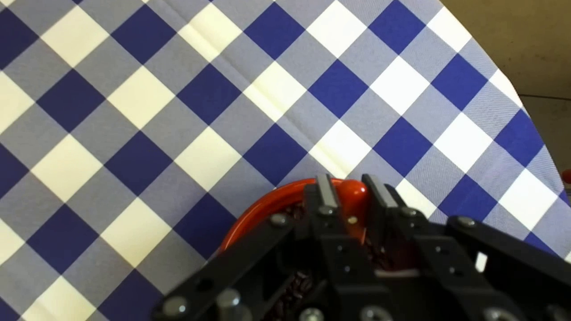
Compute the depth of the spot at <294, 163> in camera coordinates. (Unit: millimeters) 301
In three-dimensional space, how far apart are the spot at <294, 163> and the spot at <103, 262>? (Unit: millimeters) 186
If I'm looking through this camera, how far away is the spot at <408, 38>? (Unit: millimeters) 325
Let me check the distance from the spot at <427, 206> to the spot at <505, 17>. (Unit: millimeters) 1345
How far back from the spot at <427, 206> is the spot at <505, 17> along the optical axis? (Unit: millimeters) 963
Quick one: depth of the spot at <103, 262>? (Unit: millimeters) 280
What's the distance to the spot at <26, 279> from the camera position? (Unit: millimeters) 274
